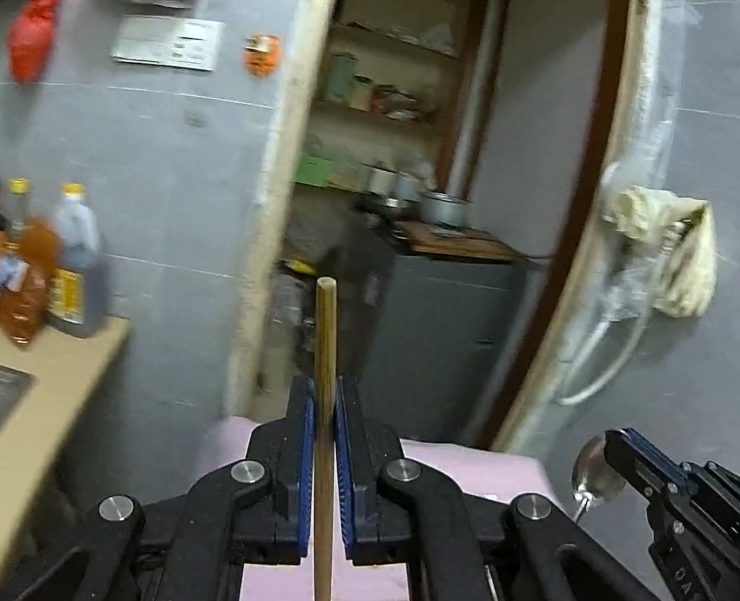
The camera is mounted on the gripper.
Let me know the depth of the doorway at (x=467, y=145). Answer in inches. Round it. It's roughly 74 inches from the lens.
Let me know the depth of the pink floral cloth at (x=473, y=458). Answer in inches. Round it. It's roughly 25 inches from the lens.
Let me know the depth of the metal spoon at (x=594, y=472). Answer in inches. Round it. It's roughly 7 inches from the lens.
